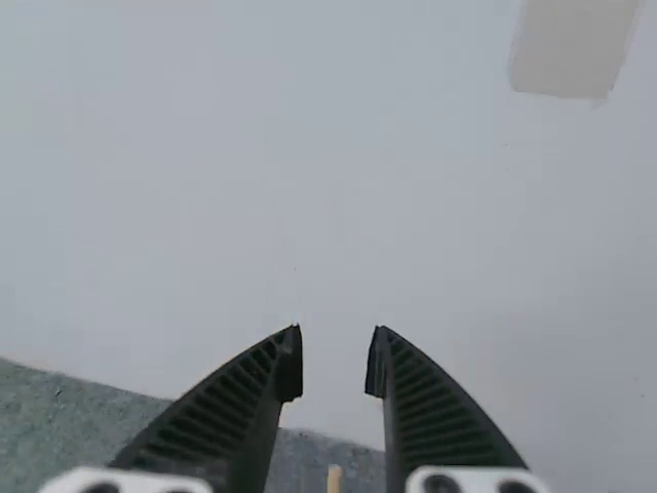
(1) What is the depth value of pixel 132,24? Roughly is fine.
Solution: 32 cm
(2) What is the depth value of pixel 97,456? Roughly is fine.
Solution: 45 cm
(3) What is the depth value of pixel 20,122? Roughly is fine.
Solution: 39 cm
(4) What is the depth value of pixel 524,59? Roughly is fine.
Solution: 27 cm
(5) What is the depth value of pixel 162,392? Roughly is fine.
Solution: 51 cm
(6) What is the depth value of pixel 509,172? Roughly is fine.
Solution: 30 cm
